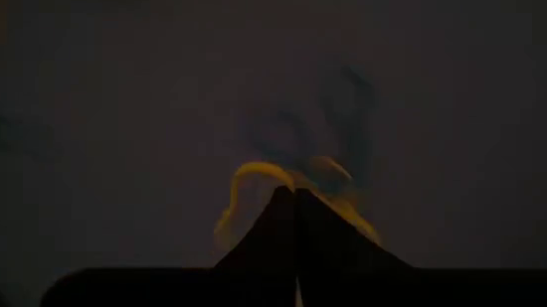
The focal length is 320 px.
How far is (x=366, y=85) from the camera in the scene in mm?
199

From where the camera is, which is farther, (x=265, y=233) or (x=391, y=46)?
(x=391, y=46)

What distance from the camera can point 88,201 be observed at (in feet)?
0.79

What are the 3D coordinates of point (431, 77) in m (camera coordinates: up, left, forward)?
(0.045, -0.094, 0.193)

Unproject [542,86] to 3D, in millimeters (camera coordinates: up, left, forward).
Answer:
(38, -153, 185)

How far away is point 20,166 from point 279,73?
0.22 meters

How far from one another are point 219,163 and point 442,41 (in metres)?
0.16

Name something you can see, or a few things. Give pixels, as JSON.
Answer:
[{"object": "yellow rubber band", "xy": [262, 168]}]

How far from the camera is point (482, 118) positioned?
0.19 metres

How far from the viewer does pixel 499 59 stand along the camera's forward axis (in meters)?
0.19

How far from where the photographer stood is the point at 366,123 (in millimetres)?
202

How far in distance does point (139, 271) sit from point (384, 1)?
20.3cm

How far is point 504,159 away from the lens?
0.636 ft

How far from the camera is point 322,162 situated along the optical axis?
21.0cm

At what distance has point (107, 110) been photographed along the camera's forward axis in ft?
0.74

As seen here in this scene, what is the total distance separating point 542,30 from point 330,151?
5.31 inches

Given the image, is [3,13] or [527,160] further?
[3,13]

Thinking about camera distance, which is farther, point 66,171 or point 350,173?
point 66,171
